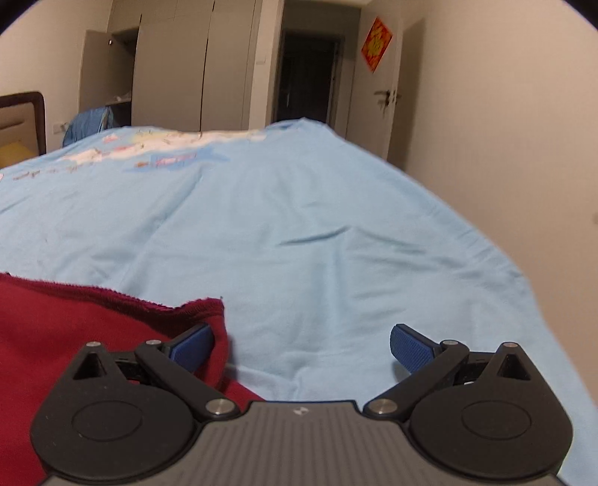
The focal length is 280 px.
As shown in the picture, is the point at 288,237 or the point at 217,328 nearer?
the point at 217,328

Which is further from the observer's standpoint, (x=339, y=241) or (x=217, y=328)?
(x=339, y=241)

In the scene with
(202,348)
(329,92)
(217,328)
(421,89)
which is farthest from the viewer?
(329,92)

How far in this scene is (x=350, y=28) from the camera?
8.968ft

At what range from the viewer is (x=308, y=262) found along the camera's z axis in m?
0.24

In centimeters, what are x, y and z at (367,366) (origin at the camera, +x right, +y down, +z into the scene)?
(3.7, 6.3, 14.5)

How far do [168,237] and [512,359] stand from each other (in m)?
0.29

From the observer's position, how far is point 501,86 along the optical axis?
1.01m

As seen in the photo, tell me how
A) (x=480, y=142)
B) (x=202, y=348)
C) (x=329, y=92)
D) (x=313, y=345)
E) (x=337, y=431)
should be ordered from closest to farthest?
(x=337, y=431), (x=202, y=348), (x=313, y=345), (x=480, y=142), (x=329, y=92)

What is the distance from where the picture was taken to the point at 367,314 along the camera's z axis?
0.605 ft

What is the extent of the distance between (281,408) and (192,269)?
188 millimetres

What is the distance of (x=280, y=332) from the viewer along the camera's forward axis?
17.2 cm

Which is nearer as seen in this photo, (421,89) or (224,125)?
(421,89)

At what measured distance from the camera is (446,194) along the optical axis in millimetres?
1681

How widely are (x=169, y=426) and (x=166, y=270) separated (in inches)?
7.62

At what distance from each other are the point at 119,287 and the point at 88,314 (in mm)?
53

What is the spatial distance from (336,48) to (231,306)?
4.32m

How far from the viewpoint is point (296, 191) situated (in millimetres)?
405

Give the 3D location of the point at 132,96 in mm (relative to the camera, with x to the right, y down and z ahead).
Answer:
(-1801, -1687, 2158)

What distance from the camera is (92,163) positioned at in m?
0.68

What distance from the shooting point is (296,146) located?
2.378ft

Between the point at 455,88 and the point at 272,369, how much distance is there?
81.09 inches

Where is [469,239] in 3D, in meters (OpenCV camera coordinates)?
(0.205, -0.021, 0.296)
